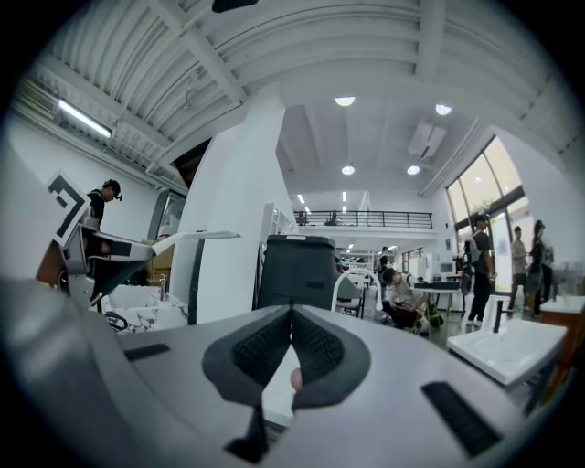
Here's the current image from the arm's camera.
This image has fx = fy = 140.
1. What distance separates the surface at (249, 229) from the surface at (202, 127)?
169 cm
2. Is the surface at (398, 217) more remote from the camera than the surface at (318, 140)? Return a boolean.
true
3. What distance is there between the surface at (318, 140) and the surface at (292, 109)?
146 cm
